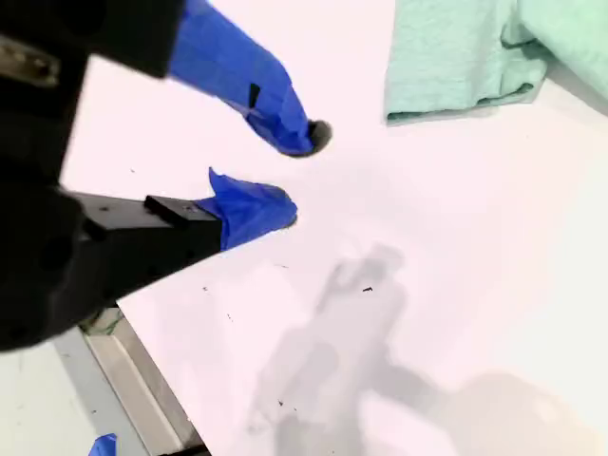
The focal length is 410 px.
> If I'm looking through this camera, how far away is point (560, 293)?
It's 0.150 m away.
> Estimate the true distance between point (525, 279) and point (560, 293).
Around 0.012 m.
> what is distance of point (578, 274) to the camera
About 0.148 m.
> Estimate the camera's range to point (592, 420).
The depth is 0.137 m.
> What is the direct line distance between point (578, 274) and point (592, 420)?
Estimated: 0.052 m.
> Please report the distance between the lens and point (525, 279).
0.157 m from the camera.
